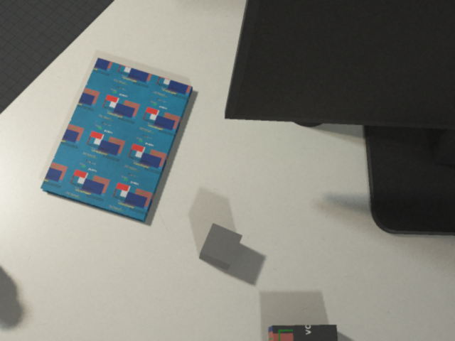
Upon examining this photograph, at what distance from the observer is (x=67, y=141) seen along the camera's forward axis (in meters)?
0.67

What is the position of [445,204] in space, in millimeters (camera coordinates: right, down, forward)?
(267, 41, 684)

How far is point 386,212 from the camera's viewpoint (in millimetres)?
673

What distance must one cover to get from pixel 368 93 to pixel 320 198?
204mm

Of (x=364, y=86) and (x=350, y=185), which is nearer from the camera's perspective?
(x=364, y=86)

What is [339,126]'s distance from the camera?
2.356 feet

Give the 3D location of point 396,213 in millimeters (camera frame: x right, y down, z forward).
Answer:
(204, 52, 674)

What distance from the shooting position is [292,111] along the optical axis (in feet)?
1.78

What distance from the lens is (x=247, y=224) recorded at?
26.09 inches

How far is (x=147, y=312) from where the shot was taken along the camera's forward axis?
617 millimetres

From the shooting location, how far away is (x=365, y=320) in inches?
25.06

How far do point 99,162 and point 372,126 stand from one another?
0.34 meters

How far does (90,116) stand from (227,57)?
0.20 m

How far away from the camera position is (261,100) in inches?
20.56

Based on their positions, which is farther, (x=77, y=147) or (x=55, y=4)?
(x=55, y=4)

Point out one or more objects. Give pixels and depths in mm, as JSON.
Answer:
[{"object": "block", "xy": [220, 246], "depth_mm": 614}]

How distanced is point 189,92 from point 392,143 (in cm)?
26.5

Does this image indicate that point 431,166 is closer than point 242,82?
No
